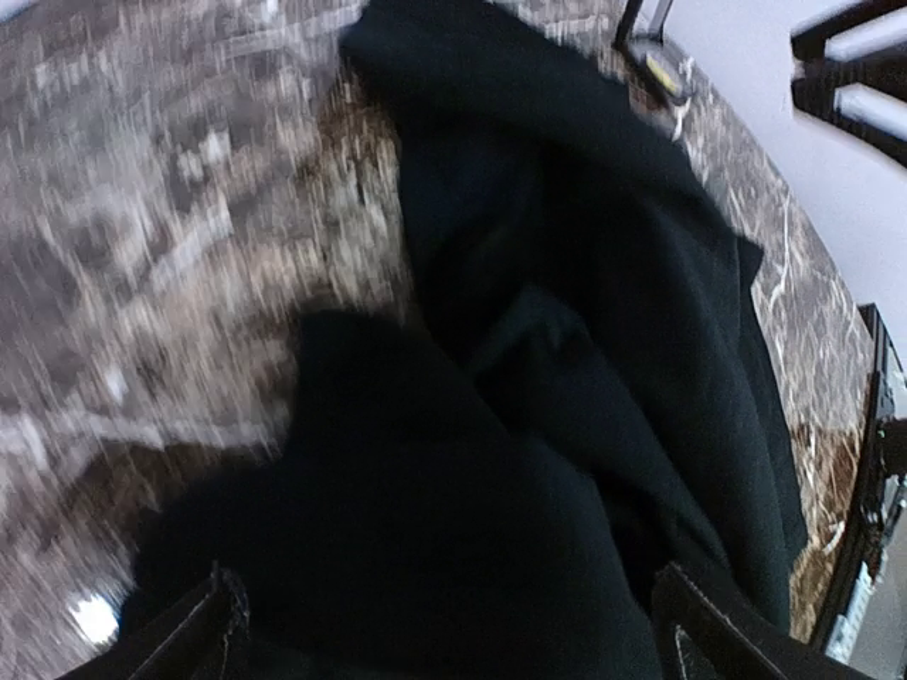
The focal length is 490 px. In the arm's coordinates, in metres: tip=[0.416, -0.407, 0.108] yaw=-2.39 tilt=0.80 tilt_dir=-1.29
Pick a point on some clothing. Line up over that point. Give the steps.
Clothing: pixel (474, 506)
Going straight down, the gripper lands at: (420, 582)
Gap right in the picture ≈ 0.014 m
Gap up in the picture ≈ 0.020 m
Picture right, in the arm's axes = (cos(yaw), sin(yaw)) = (cos(-2.39), sin(-2.39)) = (-0.731, -0.683)
Picture up, in the arm's axes = (-sin(yaw), cos(yaw)) = (0.683, -0.731)
Move = gap right × picture right + gap up × picture up = 0.014 × (-0.731, -0.683) + 0.020 × (0.683, -0.731) = (0.003, -0.024) m
New position = tip + move = (0.416, -0.407) + (0.003, -0.024) = (0.419, -0.431) m
Distance to move = √(0.003² + (-0.024)²) = 0.024 m
Already lined up (within 0.02 m)? 0.024 ≥ 0.02, so no
